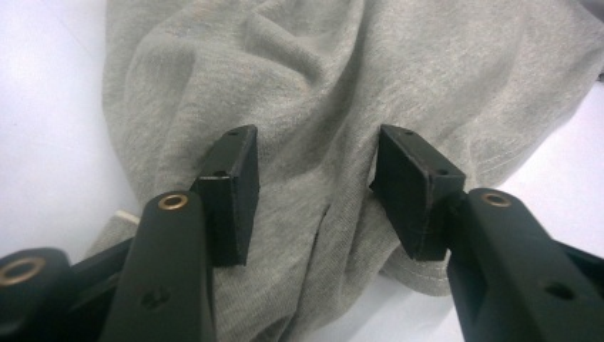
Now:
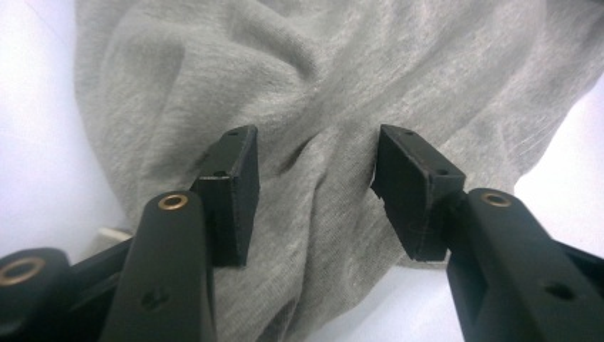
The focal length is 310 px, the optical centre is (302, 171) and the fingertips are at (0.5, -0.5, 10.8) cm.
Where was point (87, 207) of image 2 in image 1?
[107, 205]
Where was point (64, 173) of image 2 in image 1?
[89, 175]
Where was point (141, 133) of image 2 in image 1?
[157, 135]
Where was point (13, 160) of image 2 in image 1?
[44, 163]
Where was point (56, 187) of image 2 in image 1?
[80, 188]
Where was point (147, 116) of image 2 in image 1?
[163, 120]
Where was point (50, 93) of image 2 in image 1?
[79, 104]
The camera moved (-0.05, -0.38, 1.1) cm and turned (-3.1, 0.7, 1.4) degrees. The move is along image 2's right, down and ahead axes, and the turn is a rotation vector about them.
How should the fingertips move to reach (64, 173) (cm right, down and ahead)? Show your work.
Match in image 1: (89, 175)
Lens distortion: small
With the camera's turn undone = (89, 175) rotated by (3.1, -0.7, -1.4) degrees = (83, 163)
Shift in x = 83 − 64 = 19 px
Pixels from centre = 83 − 302 = -219 px
Depth = (focal length × move right − pixels from centre × move ahead) ÷ shift = (310 × (-0.05) − (-219) × 1.1) ÷ 19 = (-15.5 − (-240.9)) ÷ 19 = 225.4 ÷ 19 = 11.9 cm
Right of the camera = (x − centre x) × depth ÷ focal length = (64 − 302) × 11.9 ÷ 310 = -9.1 cm
Down from the camera = (y − centre y) × depth ÷ focal length = (173 − 171) × 11.9 ÷ 310 = 0.1 cm
Offset = (right, down, depth) − fingertips = (-9.1, 0.1, 11.9) − (0.5, -0.5, 10.8) = (-9.6, 0.6, 1.1) cm
Is that point where the fingertips would close? no
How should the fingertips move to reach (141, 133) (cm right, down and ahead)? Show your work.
Match in image 1: (157, 135)
Lens distortion: small, but the shift is too small to rely on once the turn is undone
Estimated depth ≈ 11.5 cm
Right of the camera = (x − centre x) × depth ÷ focal length = (141 − 302) × 11.5 ÷ 310 = -6.0 cm
Down from the camera = (y − centre y) × depth ÷ focal length = (133 − 171) × 11.5 ÷ 310 = -1.4 cm
Offset = (right, down, depth) − fingertips = (-6.0, -1.4, 11.5) − (0.5, -0.5, 10.8) = (-6.5, -0.9, 0.7) cm
Is that point where the fingertips would close? no
